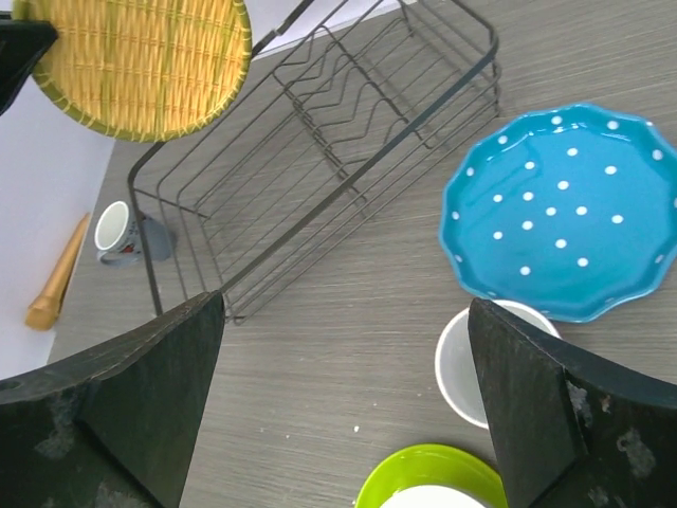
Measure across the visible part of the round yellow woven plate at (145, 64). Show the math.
Real size ~ 16.6 cm
Edges: (35, 70), (246, 70)
Apparent size = 246 - 35 = 211 px
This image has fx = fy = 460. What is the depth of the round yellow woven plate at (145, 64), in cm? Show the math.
Distance from the camera = focal length * real size / apparent size = 460 * 16.6 / 211 = 36.2 cm
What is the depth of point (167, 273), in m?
0.65
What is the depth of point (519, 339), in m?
0.11
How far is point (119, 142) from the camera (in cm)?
85.5
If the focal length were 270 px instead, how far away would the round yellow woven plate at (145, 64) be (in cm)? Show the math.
Distance from the camera = focal length * real size / apparent size = 270 * 16.6 / 211 = 21.2 cm
